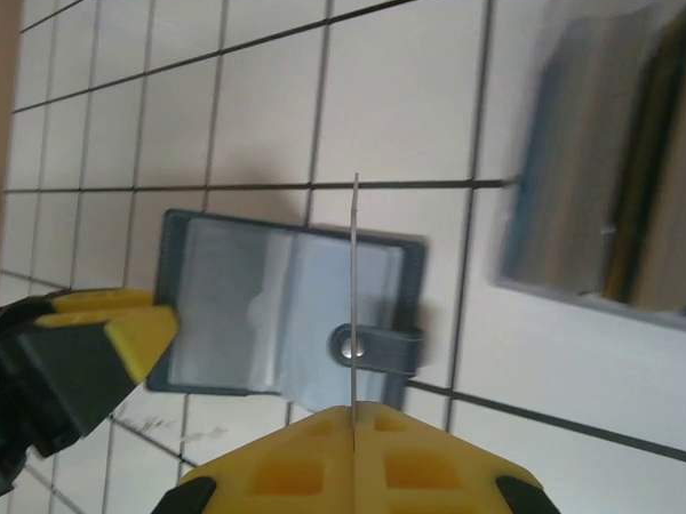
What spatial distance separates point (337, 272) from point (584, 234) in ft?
0.443

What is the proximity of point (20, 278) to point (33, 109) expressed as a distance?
0.200 meters

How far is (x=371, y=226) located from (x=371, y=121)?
0.058m

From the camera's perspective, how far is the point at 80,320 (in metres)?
0.215

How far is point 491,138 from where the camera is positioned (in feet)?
0.689

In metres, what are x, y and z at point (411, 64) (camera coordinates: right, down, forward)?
(0.036, -0.101, 0.237)

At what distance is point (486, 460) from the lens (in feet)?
0.217

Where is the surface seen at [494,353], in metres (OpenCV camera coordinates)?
(0.068, 0.044, 0.203)

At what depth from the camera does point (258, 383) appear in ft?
0.882

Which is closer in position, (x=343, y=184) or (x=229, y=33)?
(x=343, y=184)

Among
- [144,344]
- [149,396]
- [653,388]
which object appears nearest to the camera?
[653,388]

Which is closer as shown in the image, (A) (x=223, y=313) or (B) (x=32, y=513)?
(A) (x=223, y=313)

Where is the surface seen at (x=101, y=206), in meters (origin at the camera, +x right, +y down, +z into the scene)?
(-0.226, -0.048, 0.420)

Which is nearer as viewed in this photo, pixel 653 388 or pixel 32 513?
pixel 653 388

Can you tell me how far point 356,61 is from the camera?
0.847 ft

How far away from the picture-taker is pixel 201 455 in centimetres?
31.7

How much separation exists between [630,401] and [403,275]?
0.107 metres

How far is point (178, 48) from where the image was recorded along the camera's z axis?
0.361m

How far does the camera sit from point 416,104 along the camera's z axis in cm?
23.4

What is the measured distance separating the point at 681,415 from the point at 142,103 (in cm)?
41.9

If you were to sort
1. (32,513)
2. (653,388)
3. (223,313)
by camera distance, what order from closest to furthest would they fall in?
(653,388), (223,313), (32,513)

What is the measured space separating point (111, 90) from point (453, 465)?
465 millimetres

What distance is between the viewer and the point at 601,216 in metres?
0.134
